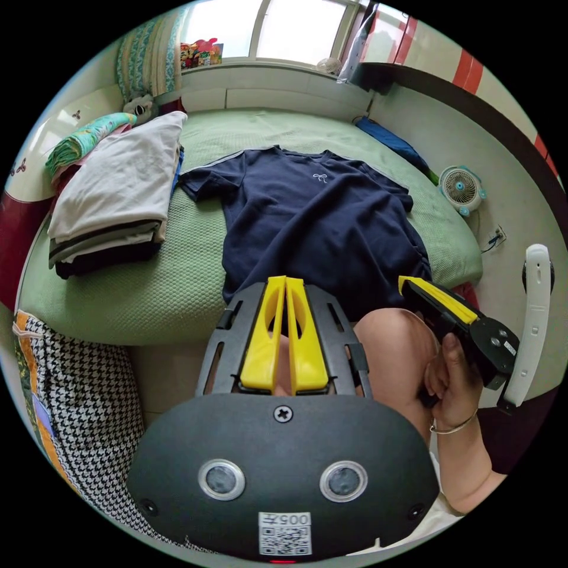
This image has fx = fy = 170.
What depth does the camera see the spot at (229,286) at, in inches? ~9.0 inches
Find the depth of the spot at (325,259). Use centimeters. ~26.9 centimeters
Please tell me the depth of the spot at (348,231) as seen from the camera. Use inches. ~11.2 inches
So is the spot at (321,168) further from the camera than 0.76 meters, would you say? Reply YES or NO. NO
